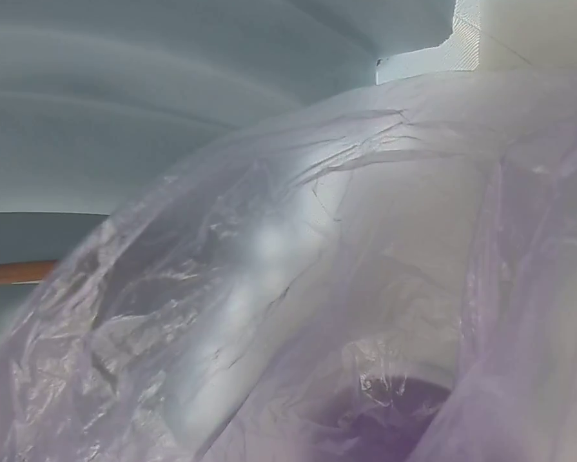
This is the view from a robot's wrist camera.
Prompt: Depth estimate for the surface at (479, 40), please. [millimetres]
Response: Approximately 397 mm.

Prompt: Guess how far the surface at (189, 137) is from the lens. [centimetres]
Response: It's roughly 48.6 cm from the lens.

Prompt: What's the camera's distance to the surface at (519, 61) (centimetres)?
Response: Close to 35.0 cm.

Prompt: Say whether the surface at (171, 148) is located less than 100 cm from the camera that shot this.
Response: Yes

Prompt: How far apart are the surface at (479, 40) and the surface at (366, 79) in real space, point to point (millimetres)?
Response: Best guess: 167 mm.

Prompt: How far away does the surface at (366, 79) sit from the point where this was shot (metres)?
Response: Its depth is about 0.491 m.

